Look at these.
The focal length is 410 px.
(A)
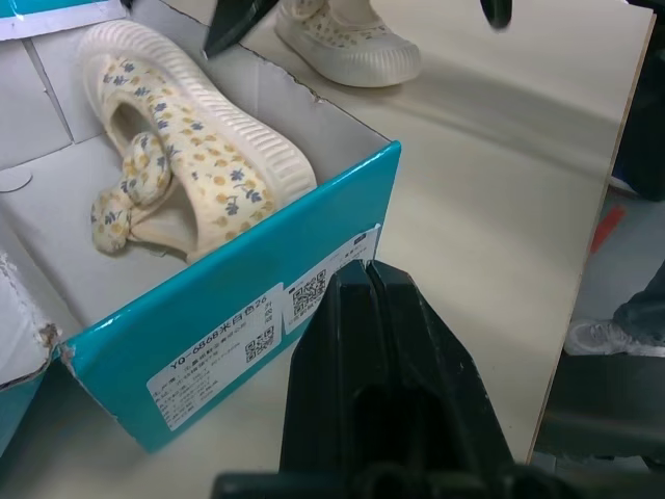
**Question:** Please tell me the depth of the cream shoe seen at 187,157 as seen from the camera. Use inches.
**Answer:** 7.0

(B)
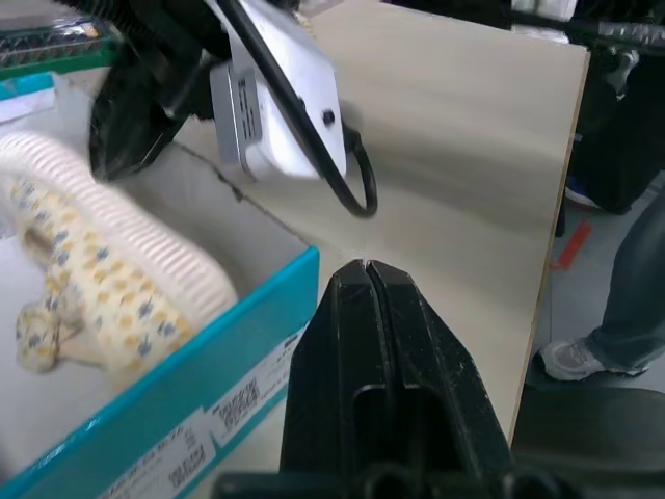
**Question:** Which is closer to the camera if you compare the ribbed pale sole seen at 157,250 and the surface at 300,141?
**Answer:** surface at 300,141

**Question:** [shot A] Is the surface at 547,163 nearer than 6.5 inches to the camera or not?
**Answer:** no

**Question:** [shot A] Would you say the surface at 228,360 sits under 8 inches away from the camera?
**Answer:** yes

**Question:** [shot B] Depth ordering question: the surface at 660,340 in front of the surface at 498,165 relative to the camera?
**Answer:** no

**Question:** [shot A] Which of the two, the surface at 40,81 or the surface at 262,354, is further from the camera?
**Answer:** surface at 40,81

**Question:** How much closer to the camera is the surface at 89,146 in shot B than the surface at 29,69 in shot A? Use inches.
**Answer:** 1.9

